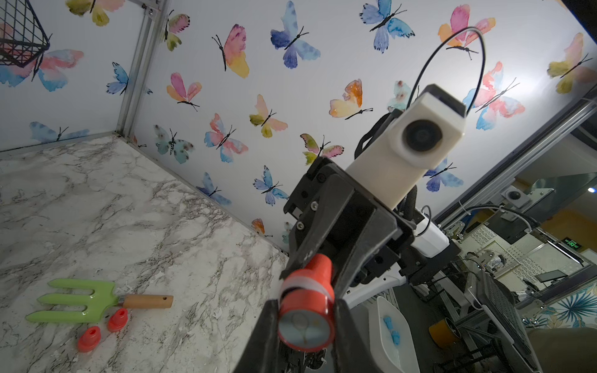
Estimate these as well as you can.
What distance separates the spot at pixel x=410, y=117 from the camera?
12.1 centimeters
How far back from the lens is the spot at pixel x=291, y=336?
8.2 centimeters
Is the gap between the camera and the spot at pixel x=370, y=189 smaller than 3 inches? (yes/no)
no
